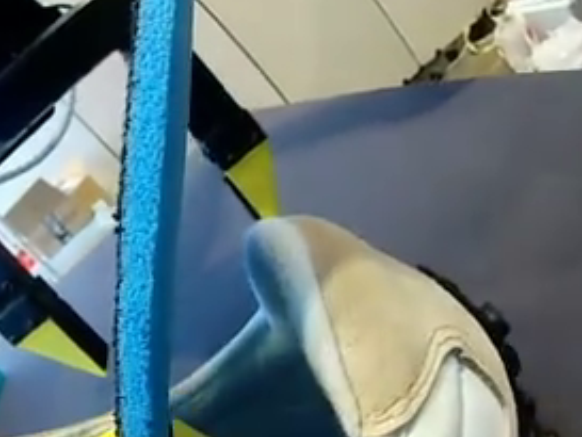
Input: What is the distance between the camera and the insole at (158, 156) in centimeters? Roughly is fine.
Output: 7
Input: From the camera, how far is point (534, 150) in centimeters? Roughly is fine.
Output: 25
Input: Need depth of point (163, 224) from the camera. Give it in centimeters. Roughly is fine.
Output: 7
